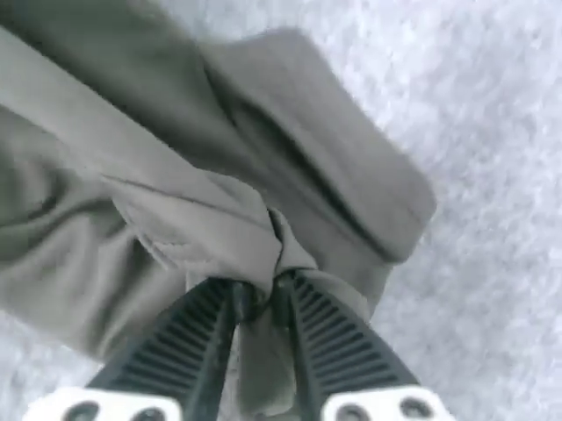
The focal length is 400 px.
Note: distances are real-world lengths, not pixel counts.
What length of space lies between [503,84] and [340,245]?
116 mm

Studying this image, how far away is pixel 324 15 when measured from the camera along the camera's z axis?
0.615 ft

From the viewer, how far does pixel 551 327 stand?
0.719ft

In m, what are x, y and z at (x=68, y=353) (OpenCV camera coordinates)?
(-0.097, 0.068, 0.186)

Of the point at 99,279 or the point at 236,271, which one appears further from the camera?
the point at 99,279

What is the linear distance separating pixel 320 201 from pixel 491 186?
0.093 m

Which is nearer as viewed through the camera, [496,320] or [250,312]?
[250,312]

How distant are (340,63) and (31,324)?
0.604 ft

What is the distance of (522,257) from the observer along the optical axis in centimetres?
21.3

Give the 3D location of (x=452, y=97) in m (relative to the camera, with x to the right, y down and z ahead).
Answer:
(0.087, -0.054, 0.198)

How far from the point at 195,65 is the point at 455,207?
0.144m

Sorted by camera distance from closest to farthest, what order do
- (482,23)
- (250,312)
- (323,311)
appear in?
(323,311)
(250,312)
(482,23)

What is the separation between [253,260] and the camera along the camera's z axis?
0.406 feet

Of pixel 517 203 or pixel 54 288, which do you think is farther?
pixel 517 203

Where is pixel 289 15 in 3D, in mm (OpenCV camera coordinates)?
(6, -89, 186)

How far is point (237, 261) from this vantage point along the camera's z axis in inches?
4.80

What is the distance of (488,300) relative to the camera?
0.698ft

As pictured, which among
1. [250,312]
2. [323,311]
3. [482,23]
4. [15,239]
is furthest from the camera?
[482,23]

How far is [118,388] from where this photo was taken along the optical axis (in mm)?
78

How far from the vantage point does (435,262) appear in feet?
0.681

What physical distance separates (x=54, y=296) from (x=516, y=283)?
22.8cm

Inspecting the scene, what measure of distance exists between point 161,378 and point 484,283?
185mm

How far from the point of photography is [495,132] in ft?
0.664
